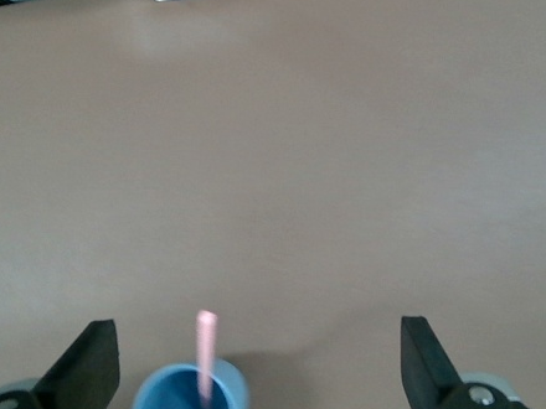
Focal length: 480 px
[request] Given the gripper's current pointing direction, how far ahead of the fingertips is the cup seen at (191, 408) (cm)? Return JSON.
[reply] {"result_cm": 21.5}
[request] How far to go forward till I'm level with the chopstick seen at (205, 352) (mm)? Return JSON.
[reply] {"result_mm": 167}
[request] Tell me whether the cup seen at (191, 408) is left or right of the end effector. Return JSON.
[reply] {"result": "left"}
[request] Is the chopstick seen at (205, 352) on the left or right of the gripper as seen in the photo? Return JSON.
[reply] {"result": "left"}
